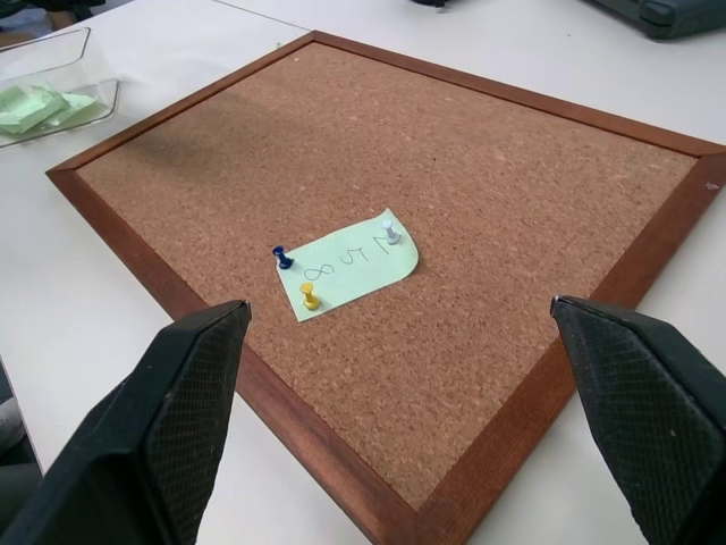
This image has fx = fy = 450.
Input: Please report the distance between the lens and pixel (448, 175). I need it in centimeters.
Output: 28.5 cm
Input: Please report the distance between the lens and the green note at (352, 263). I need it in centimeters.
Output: 24.7 cm
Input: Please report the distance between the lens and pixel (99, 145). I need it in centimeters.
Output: 37.5 cm
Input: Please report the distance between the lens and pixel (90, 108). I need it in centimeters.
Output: 44.1 cm
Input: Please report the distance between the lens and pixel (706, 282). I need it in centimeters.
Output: 22.0 cm
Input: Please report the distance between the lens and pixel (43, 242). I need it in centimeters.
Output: 30.6 cm
